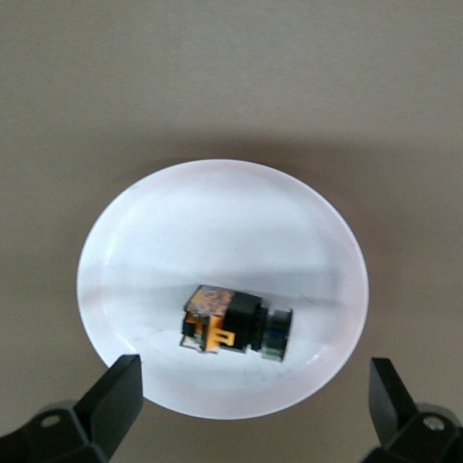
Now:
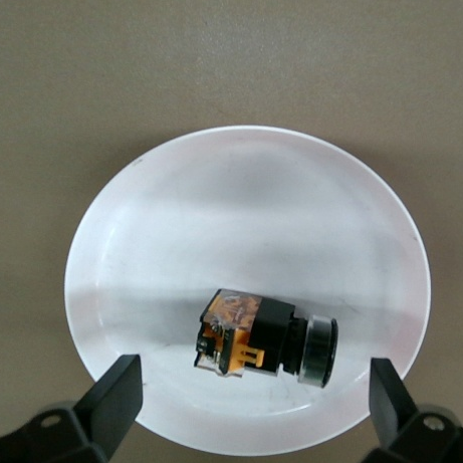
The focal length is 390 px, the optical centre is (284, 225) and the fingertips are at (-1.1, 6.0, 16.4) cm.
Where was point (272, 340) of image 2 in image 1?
[240, 325]
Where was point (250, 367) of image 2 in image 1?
[223, 346]
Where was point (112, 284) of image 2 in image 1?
[115, 281]
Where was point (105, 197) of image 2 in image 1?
[109, 214]
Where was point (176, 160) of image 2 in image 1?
[164, 183]
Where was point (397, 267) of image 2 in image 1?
[342, 268]
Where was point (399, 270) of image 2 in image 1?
[344, 271]
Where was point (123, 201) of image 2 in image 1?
[122, 216]
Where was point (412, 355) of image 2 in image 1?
[354, 338]
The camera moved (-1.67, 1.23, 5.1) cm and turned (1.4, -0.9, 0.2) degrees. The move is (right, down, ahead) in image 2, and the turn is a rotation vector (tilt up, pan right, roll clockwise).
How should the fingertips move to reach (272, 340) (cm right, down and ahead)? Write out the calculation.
In image 1: (240, 325)
Lens distortion: small
Without the rotation = (240, 325) rotated by (-1.4, 0.9, -0.2) degrees = (246, 335)
Disparity in x = 246 - 272 = -26 px
Pixels from centre = 246 - 284 = -38 px
Depth = (focal length * move right - pixels from centre * move ahead) / disparity = (390 * (-1.67) - (-38) * 5.1) / (-26) = (-651.3 - (-193.8)) / (-26) = -457.5 / (-26) = 17.6 cm
Right of the camera = (x - centre x) * depth / focal length = (272 - 284) * 17.6 / 390 = -0.5 cm
Down from the camera = (y - centre y) * depth / focal length = (340 - 225) * 17.6 / 390 = 5.2 cm
From the fingertips = (right, down, depth) - fingertips = (-0.5, 5.2, 17.6) - (-1.1, 6.0, 16.4) = (0.6, -0.8, 1.2) cm
Between the fingers? maybe
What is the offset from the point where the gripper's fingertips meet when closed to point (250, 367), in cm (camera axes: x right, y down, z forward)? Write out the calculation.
In image 1: (223, 346)
Lens distortion: small
Without the rotation = (223, 346) rotated by (-1.4, 0.9, -0.2) degrees = (229, 356)
Disparity in x = 229 - 250 = -21 px
Pixels from centre = 229 - 284 = -55 px
Depth = (focal length * move right - pixels from centre * move ahead) / disparity = (390 * (-1.67) - (-55) * 5.1) / (-21) = (-651.3 - (-280.5)) / (-21) = -370.8 / (-21) = 17.7 cm
Right of the camera = (x - centre x) * depth / focal length = (250 - 284) * 17.7 / 390 = -1.5 cm
Down from the camera = (y - centre y) * depth / focal length = (367 - 225) * 17.7 / 390 = 6.4 cm
From the fingertips = (right, down, depth) - fingertips = (-1.5, 6.4, 17.7) - (-1.1, 6.0, 16.4) = (-0.4, 0.4, 1.3) cm
Between the fingers? maybe
